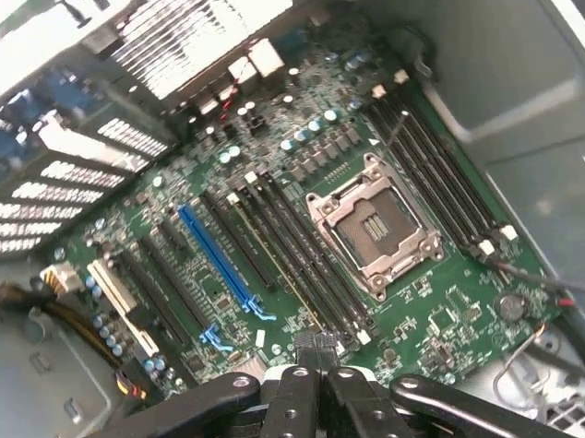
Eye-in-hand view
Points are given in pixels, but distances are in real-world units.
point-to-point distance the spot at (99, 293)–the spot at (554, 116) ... 33 cm
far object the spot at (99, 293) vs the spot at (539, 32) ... the spot at (99, 293)
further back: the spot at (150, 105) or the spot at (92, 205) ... the spot at (92, 205)
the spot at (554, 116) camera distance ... 19 cm
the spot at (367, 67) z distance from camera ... 29 cm
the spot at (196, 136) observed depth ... 29 cm
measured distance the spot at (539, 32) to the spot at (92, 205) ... 31 cm
